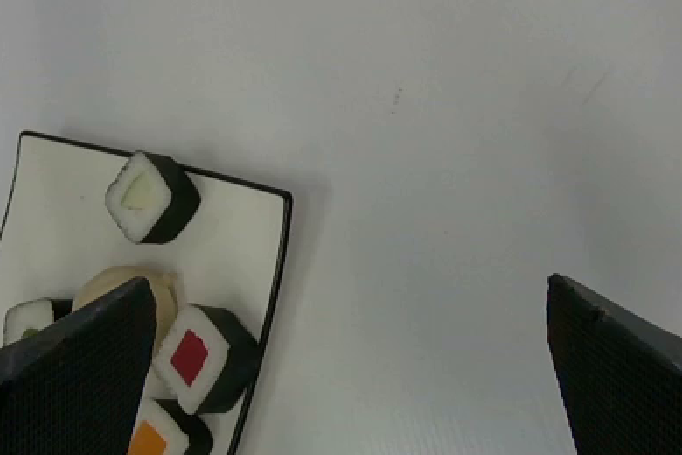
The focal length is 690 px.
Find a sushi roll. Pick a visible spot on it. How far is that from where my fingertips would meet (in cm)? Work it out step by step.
Where the fingertips would meet: at (346, 293), depth: about 14.9 cm
Sushi roll: at (151, 196), depth: about 36.6 cm
Forward = object depth - fingertip depth = 36.6 - 14.9 = 21.7 cm
Right of the fingertips: about -10.8 cm
Down from the fingertips: about -2.1 cm
Straight-line distance = sqrt(forward^2 + right^2 + down^2) = sqrt(21.7^2 + (-10.8)^2 + (-2.1)^2) = 24.3 cm
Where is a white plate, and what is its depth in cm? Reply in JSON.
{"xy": [62, 238], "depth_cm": 42.3}
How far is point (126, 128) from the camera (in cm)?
43.4
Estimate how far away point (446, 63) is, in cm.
34.8
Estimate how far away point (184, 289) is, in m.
0.375
